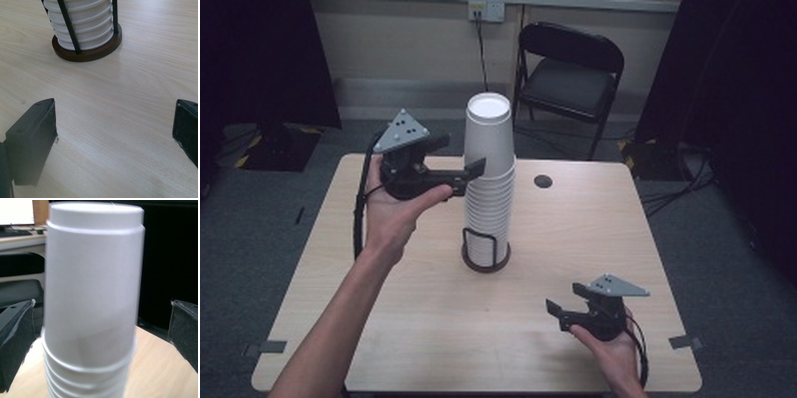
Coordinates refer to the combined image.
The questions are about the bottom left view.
the spot at (x=106, y=274)/the spot at (x=129, y=380) closer to camera = spot at (x=106, y=274)
the top cup @ (x=93, y=282)/the spot at (x=9, y=281) closer to camera = top cup @ (x=93, y=282)
the spot at (x=160, y=374)/the spot at (x=35, y=297) closer to camera = spot at (x=160, y=374)
the spot at (x=110, y=235)/the spot at (x=167, y=347) closer to camera = spot at (x=110, y=235)
the spot at (x=110, y=235) to the top cup @ (x=93, y=282) straight line (millimetres) = 29
